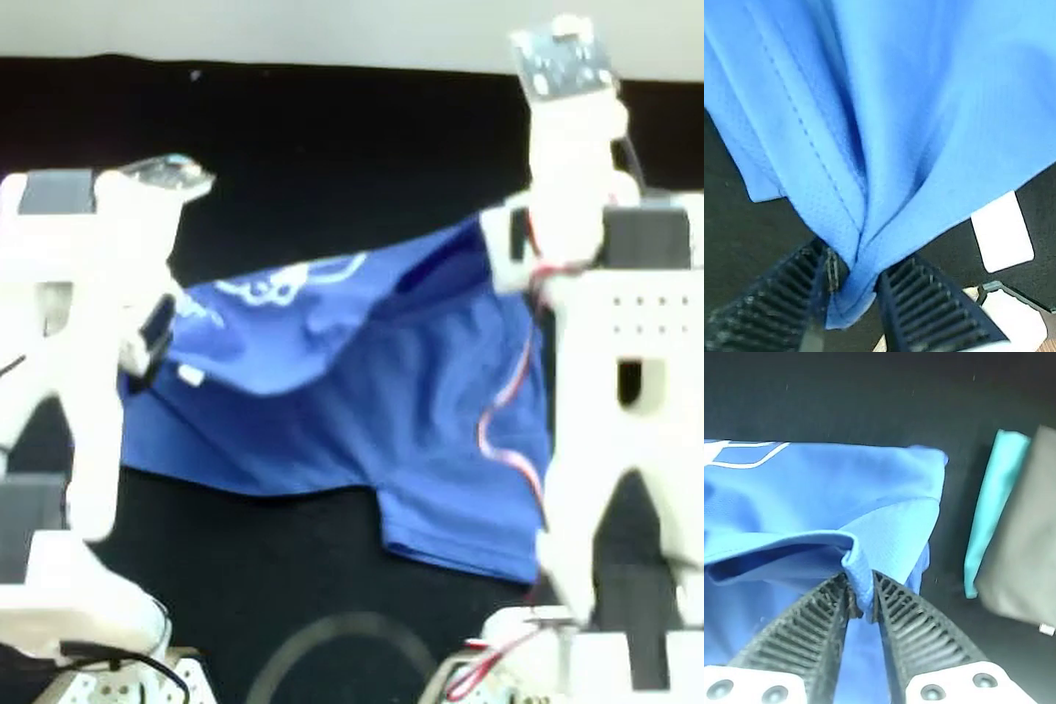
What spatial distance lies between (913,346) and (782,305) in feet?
0.103

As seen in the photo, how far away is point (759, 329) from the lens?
8.9cm

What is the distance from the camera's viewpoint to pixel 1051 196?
0.244m

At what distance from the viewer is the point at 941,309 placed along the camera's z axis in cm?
9.6

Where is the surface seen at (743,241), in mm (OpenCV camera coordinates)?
(-74, 36, 227)

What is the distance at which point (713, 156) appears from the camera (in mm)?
198

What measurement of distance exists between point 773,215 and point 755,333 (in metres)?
0.135

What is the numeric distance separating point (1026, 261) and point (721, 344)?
0.231 m

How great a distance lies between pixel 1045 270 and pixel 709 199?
0.216 meters

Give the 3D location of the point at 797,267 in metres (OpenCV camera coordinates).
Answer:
(-0.022, 0.024, 0.112)

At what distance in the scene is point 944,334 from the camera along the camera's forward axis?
0.291 feet

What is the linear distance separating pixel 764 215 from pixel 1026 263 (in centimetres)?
17.1

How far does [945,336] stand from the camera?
3.48 inches

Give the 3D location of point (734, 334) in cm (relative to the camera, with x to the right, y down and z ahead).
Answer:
(-3.0, 3.3, 8.6)

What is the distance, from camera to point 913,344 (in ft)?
0.282

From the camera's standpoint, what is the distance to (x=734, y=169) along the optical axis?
0.666 feet

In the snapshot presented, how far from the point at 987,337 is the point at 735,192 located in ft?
0.515

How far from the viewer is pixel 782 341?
8.7 centimetres
